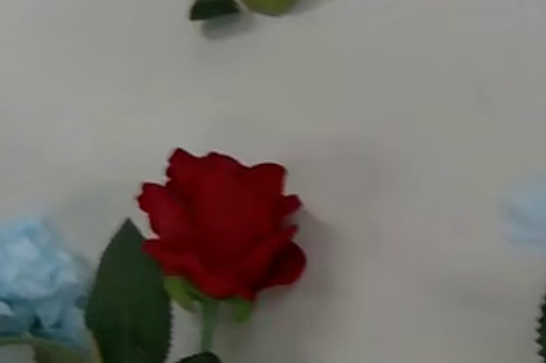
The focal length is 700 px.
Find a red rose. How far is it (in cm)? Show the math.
Location: (217, 225)
Endpoints: (150, 221), (296, 228)
Size in the image = √((296 − 150)² + (228 − 221)²) = 146 px
True size ≈ 6.6 cm
Depth = focal length × true size ÷ size in the image = 700 × 6.6 ÷ 146 = 31.6 cm
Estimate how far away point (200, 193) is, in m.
0.309
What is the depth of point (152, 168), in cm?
42.9
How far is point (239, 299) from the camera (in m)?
0.317
